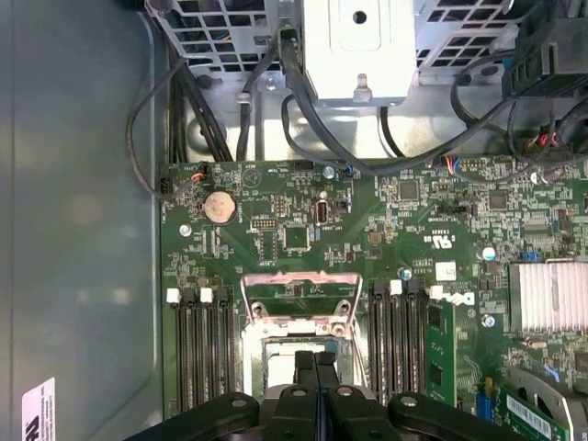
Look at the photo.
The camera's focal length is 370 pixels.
Q: Given the cpu cover at (303,277) and the spot at (94,245), return the one closer to the camera. Return JSON.
A: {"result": "spot at (94,245)"}
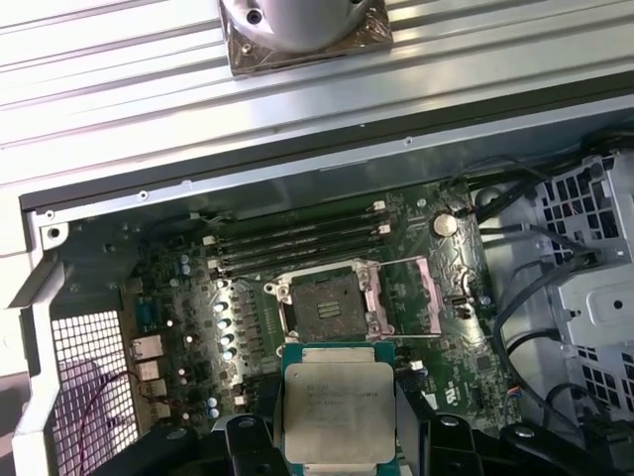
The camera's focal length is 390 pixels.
Q: Given the spot at (400,428) and the spot at (398,76), return the one closer to the camera. Return JSON.
A: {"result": "spot at (400,428)"}
